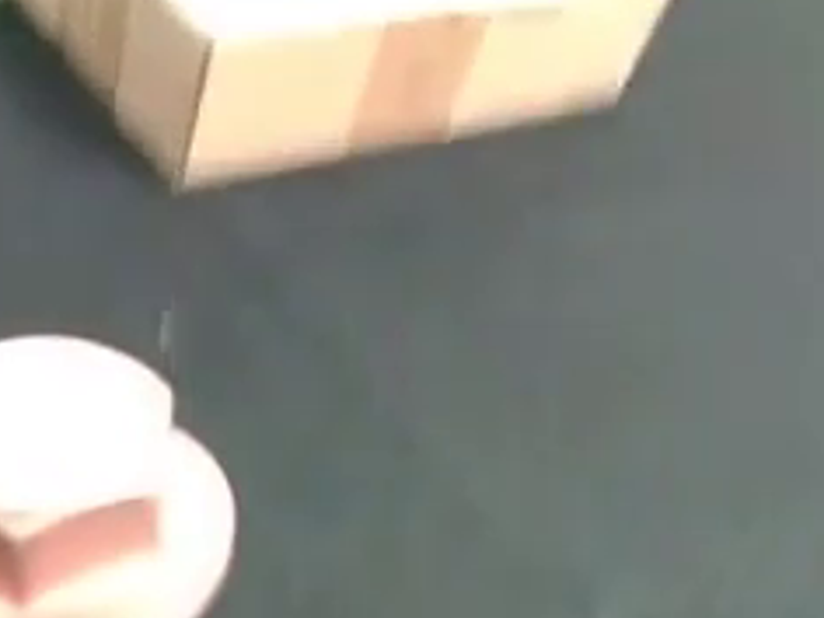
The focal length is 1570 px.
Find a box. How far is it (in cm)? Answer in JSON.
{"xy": [270, 50], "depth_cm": 51.8}
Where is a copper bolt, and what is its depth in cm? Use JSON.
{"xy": [43, 528], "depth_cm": 9.3}
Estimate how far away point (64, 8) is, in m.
0.565
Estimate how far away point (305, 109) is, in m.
0.532
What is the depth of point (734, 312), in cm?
48.8
